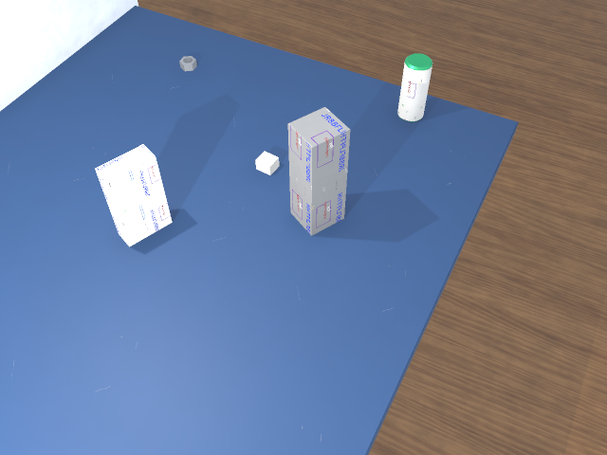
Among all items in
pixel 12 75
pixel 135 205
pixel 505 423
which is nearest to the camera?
pixel 135 205

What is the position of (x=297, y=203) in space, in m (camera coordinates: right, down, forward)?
(-0.011, -0.042, 1.088)

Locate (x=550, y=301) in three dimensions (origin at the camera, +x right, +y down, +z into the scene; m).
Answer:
(0.748, 0.226, 1.910)

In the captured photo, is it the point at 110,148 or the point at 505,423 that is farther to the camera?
the point at 505,423

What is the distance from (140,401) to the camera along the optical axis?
906mm

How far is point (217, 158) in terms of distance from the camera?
122.7 centimetres

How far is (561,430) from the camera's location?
1.653 metres

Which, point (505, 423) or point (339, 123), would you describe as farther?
point (505, 423)

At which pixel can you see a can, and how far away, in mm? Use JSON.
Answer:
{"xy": [414, 86], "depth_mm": 1221}

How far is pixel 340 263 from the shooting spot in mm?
1063

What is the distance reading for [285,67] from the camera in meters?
1.414

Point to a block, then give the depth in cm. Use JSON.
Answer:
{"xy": [267, 163], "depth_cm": 118.5}

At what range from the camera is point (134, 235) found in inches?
42.39

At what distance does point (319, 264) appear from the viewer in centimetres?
106.1

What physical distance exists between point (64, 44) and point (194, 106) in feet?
1.171

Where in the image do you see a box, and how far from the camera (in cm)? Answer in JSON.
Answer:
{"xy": [318, 169], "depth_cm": 98.4}

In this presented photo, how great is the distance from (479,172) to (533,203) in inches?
42.13

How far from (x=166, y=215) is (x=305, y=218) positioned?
24.4 cm

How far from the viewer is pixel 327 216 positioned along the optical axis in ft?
3.576

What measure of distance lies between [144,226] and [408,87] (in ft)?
1.864
